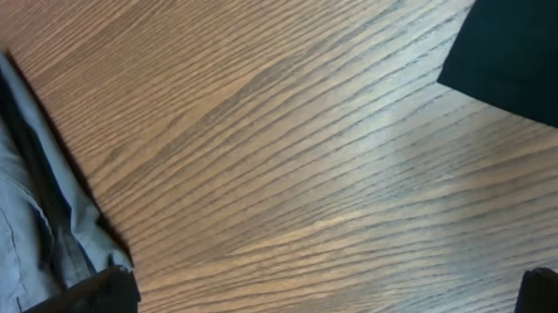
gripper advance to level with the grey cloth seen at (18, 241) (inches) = 10.1
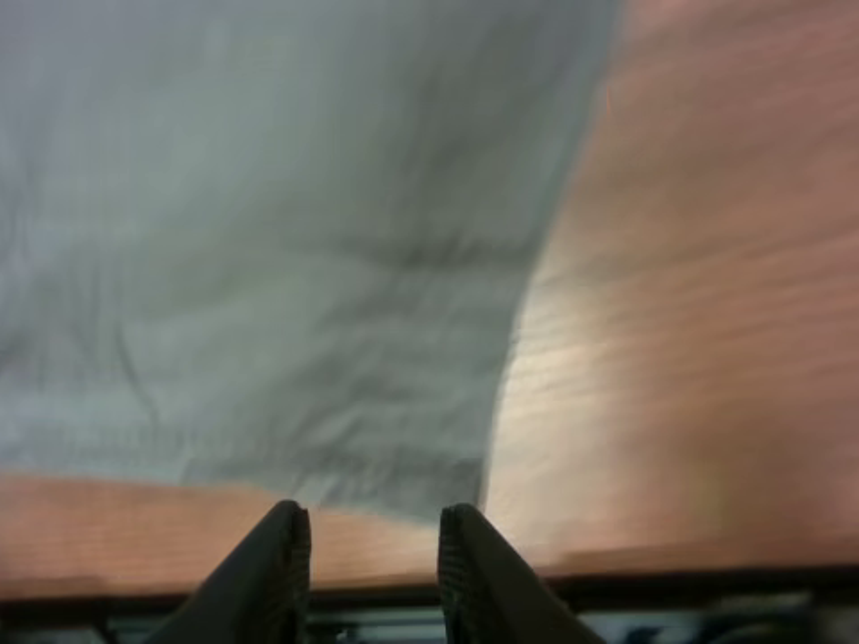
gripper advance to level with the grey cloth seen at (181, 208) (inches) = 6.7
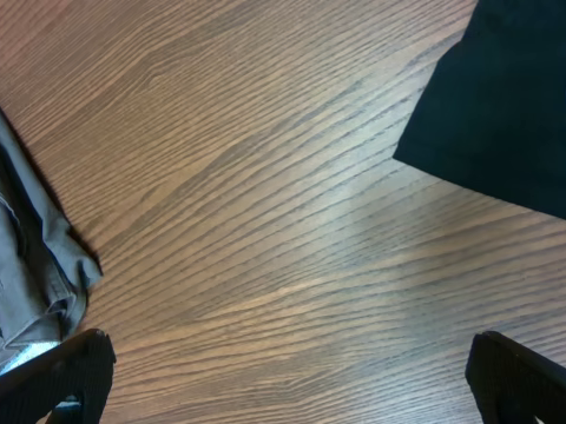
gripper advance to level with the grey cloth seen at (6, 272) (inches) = 9.6
